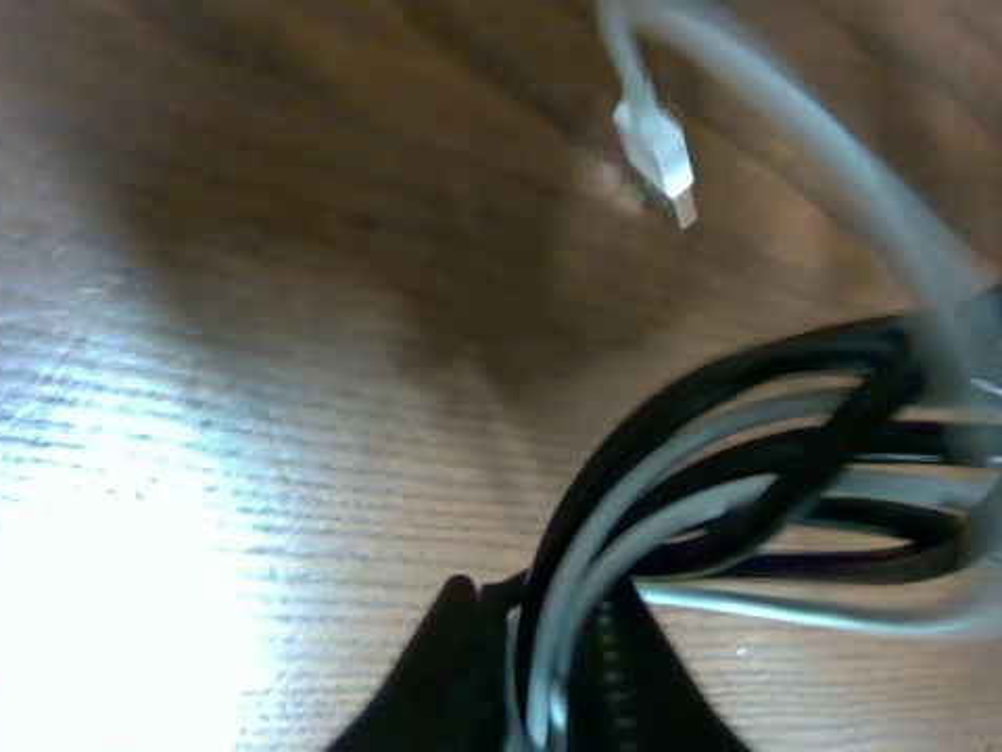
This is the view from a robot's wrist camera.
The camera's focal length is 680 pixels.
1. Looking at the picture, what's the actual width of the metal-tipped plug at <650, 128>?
Approx. 1.1 cm
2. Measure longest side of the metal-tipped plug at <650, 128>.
Approx. 2.6 cm
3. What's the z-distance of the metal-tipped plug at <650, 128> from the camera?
Approx. 13.4 cm
